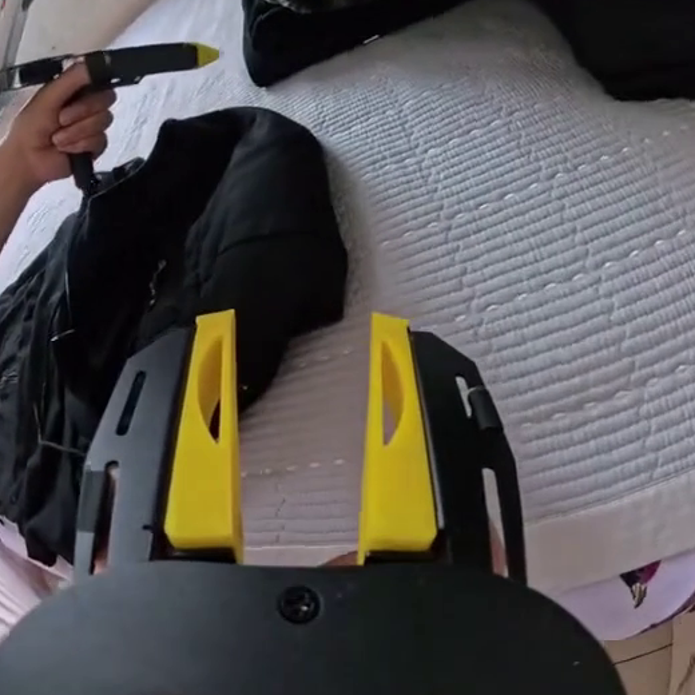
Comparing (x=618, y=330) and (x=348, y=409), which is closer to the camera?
(x=618, y=330)

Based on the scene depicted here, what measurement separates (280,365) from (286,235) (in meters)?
0.090

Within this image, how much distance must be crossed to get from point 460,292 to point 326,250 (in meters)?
0.091

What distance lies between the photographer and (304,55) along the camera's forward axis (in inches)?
13.85

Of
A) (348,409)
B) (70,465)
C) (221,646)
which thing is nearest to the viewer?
(221,646)

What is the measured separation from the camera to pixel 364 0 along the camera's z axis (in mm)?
289

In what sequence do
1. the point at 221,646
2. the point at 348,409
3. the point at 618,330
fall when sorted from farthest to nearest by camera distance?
the point at 348,409
the point at 618,330
the point at 221,646

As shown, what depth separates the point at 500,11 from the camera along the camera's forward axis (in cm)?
27.0

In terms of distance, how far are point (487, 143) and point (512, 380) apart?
0.172 meters

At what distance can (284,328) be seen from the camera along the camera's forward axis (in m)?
0.241

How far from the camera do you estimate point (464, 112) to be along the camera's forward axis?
256 mm

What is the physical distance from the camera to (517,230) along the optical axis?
0.216m

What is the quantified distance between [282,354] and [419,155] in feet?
0.609

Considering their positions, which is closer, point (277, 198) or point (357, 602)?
point (357, 602)

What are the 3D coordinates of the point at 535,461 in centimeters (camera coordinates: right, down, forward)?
(10.0, 6.1, 18.2)

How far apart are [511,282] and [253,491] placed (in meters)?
0.216

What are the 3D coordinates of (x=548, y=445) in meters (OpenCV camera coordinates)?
(0.107, 0.053, 0.181)

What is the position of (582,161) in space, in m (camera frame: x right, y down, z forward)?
(0.161, -0.119, 0.205)

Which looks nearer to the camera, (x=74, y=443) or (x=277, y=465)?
(x=277, y=465)

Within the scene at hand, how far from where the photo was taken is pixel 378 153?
28.3 centimetres

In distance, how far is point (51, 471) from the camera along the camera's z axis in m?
0.329

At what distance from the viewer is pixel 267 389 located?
262mm

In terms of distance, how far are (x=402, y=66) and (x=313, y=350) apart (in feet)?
0.964
